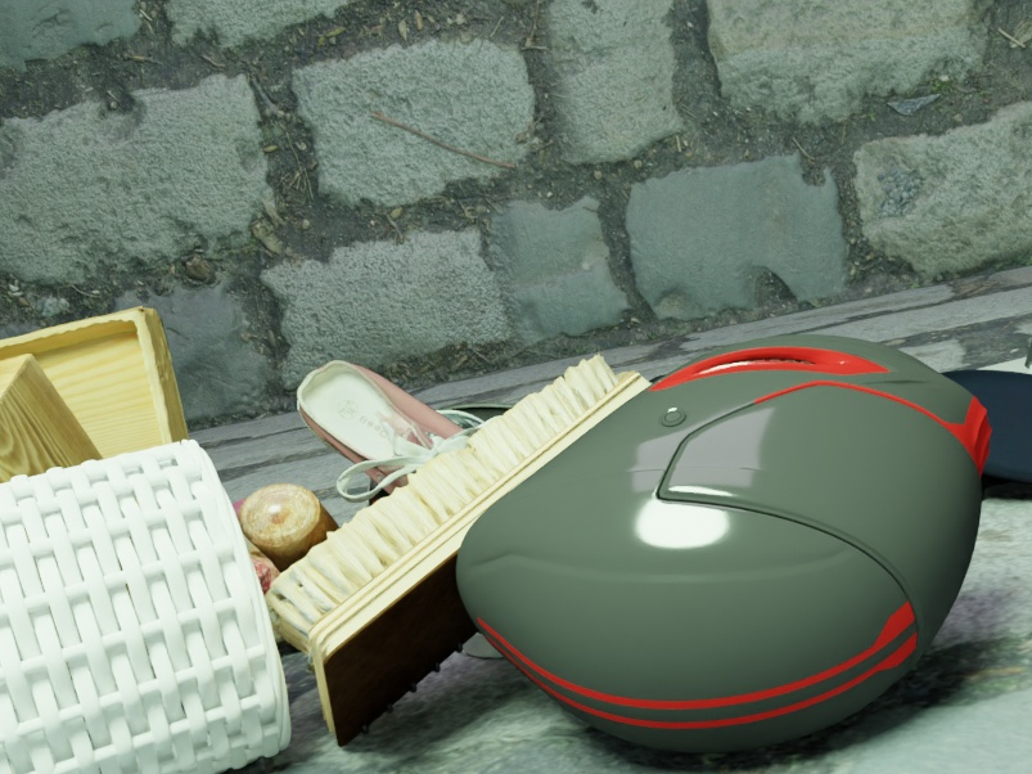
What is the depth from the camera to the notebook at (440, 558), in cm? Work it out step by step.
Opposite edges: (316, 677), (646, 387)
True size across the line of sight: about 24.2 cm
Apparent size = sqrt((646 - 316)^2 + (677 - 387)^2) = 439 px
Focal length: about 1180 px
Depth = focal length * true size / apparent size = 1180 * 24.2 / 439 = 65.0 cm
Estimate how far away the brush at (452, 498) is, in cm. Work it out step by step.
Opposite edges: (276, 635), (606, 362)
True size across the line of sight: about 25.4 cm
Apparent size = sqrt((606 - 276)^2 + (635 - 362)^2) = 428 px
Depth = focal length * true size / apparent size = 1180 * 25.4 / 428 = 70.0 cm
